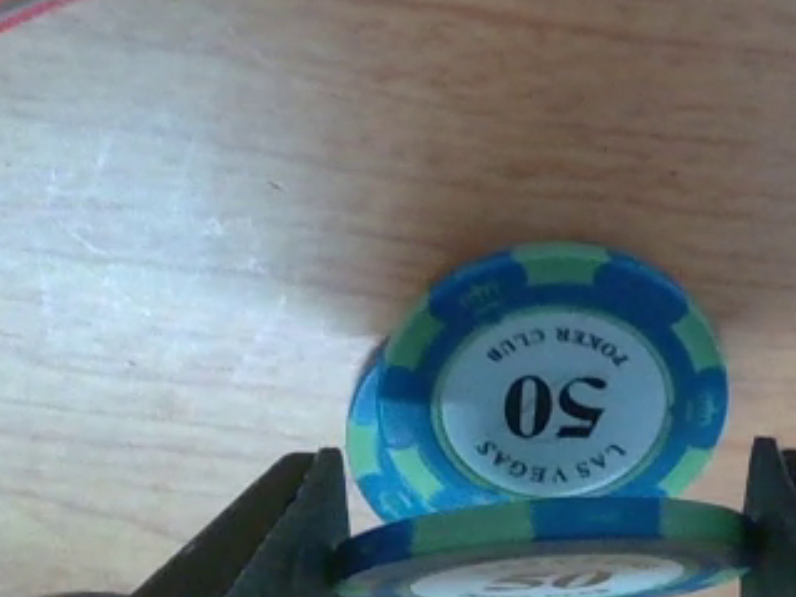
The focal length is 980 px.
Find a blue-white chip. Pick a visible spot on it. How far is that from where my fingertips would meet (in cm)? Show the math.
Where the fingertips would meet: pixel (541, 500), depth ~ 9.5 cm
Blue-white chip: pixel (521, 555), depth ~ 8.0 cm
Ahead = object depth - fingertip depth = 8.0 - 9.5 = -1.5 cm
Right of the fingertips ~ -0.2 cm
Down from the fingertips ~ -0.1 cm
Total distance = sqrt(ahead**2 + right**2 + down**2) = sqrt((-1.5)**2 + (-0.2)**2 + (-0.1)**2) = 1.5 cm
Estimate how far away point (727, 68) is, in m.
0.102
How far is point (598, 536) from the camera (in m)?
0.080
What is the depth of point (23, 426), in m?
0.117
